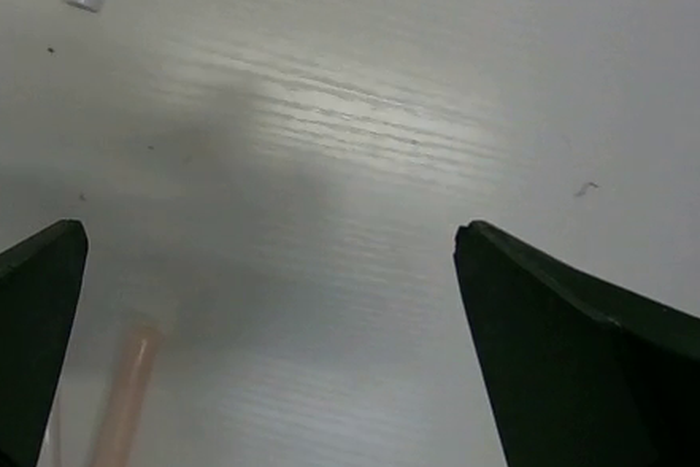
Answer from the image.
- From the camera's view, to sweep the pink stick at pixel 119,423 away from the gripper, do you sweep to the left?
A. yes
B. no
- A. yes
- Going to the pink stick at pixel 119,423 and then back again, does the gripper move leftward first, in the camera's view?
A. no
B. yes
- B. yes
